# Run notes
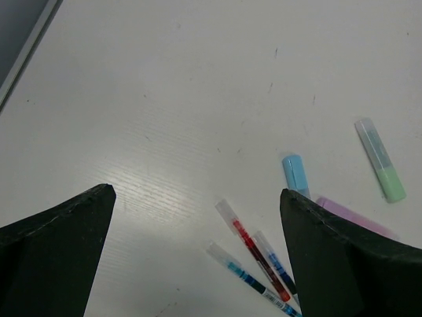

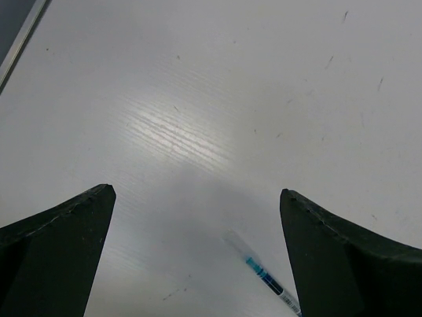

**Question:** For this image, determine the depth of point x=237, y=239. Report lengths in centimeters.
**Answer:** 33.5

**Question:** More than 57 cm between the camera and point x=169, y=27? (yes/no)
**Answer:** no

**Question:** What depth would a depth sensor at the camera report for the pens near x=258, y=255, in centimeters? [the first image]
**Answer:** 36.9

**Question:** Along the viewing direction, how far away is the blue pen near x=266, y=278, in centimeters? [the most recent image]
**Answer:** 33.3

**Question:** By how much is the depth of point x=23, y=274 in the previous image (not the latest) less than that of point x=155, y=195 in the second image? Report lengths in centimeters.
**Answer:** 25.3

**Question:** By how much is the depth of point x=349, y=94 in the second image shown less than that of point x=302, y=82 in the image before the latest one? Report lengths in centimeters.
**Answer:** 8.3

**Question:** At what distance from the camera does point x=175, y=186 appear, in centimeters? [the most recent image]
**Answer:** 33.2

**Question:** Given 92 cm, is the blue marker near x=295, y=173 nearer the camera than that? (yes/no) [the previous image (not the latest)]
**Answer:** yes

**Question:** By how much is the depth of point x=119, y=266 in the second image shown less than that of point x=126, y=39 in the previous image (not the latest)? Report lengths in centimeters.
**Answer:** 8.0

